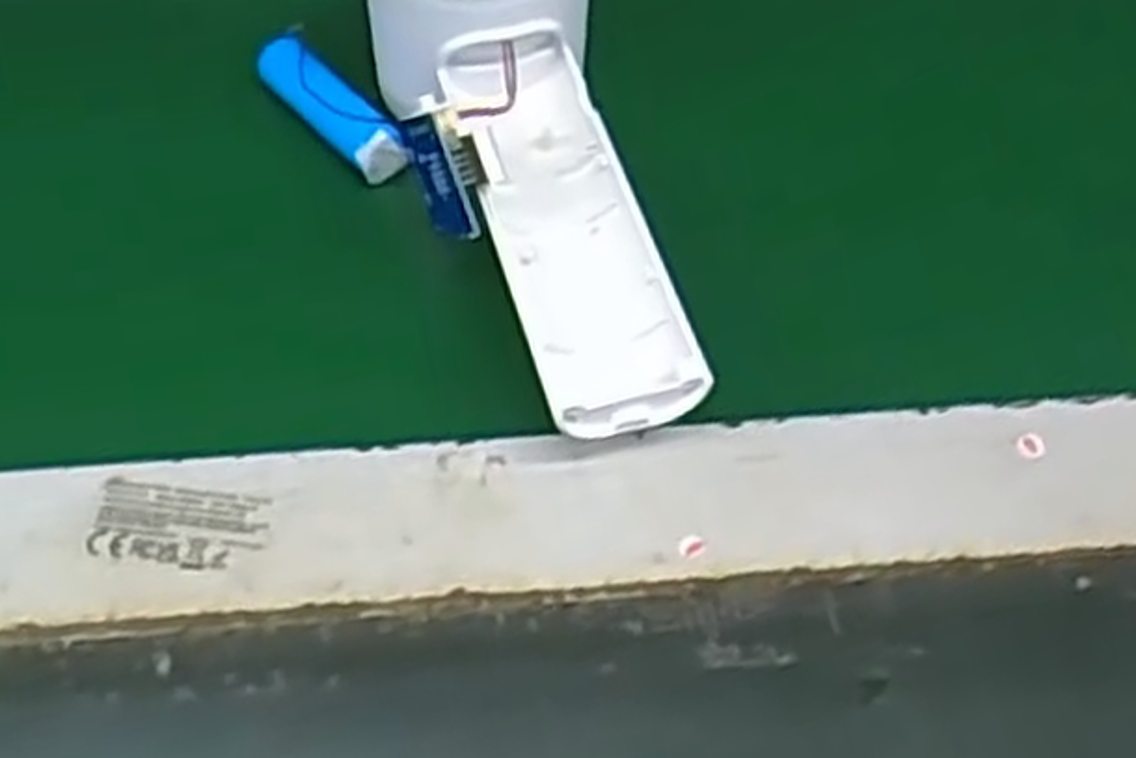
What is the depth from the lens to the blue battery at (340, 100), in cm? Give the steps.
Edges: (265, 43), (400, 171)
Real size parallel to the image plane ≈ 4.8 cm
Apparent size = √((400 - 265)² + (171 - 43)²) = 186 px
Focal length ≈ 1420 px
Distance = focal length · real size / apparent size = 1420 · 4.8 / 186 = 36.6 cm
